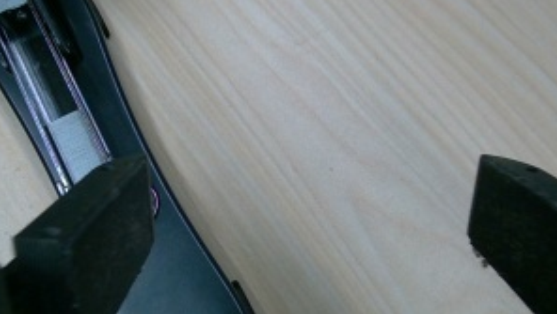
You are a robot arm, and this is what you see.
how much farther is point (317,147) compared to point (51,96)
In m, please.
0.045
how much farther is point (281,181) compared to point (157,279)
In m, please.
0.030
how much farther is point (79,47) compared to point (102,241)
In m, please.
0.102
